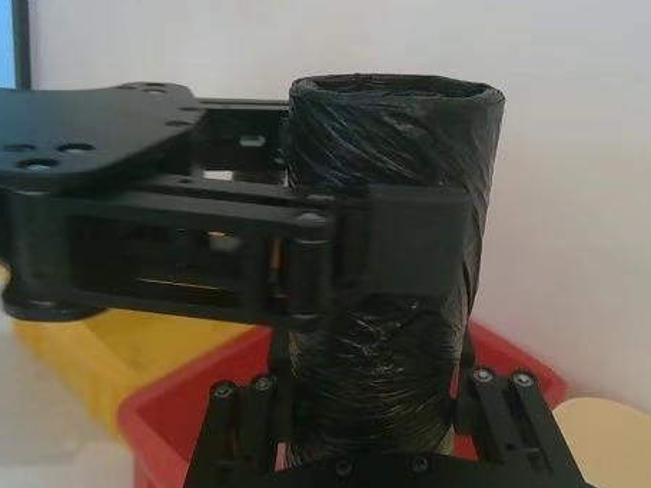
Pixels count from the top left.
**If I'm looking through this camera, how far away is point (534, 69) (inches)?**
Somewhere near 14.1 inches.

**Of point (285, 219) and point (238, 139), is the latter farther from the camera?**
yes

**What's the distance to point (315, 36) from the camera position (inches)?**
Roughly 18.3 inches.

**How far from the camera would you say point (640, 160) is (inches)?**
It's roughly 13.0 inches from the lens.

